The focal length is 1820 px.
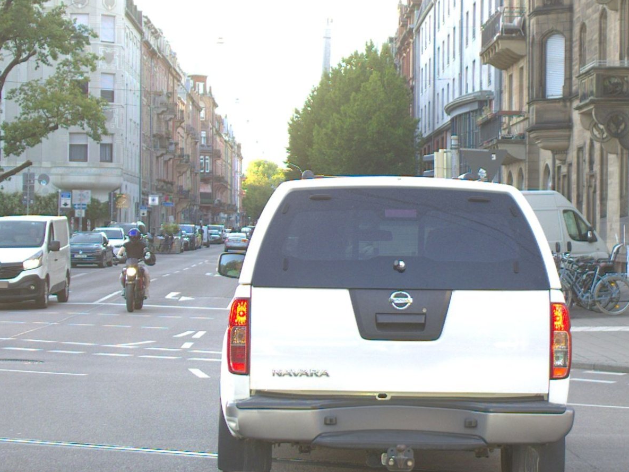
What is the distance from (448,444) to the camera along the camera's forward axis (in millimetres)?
8776

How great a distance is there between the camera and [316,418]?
870 centimetres

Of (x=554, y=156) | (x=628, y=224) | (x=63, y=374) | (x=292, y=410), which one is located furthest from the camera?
(x=554, y=156)

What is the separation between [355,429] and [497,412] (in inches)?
27.7

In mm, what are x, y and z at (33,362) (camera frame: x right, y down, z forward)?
(-3407, 1527, 22075)

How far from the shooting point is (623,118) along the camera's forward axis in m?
45.8

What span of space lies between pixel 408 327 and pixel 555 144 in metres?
49.4

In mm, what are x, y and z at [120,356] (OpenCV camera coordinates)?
(-2506, 1545, 23481)

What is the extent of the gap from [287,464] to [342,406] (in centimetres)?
112

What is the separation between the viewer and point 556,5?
5699 cm

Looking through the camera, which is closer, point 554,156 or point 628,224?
point 628,224

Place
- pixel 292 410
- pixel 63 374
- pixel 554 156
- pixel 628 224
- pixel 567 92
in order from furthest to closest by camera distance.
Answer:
pixel 554 156 → pixel 567 92 → pixel 628 224 → pixel 63 374 → pixel 292 410

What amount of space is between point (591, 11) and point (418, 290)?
47.9 m

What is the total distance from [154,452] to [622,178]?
130 ft

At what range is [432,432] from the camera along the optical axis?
344 inches

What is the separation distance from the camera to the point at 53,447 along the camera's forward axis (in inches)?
504

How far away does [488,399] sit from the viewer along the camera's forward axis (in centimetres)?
874

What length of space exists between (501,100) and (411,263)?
7158cm

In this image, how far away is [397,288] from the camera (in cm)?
878

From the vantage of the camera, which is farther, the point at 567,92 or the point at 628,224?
the point at 567,92

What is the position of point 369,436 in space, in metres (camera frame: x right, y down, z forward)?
(0.27, 0.96, 8.77)

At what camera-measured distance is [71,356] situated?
23.3m
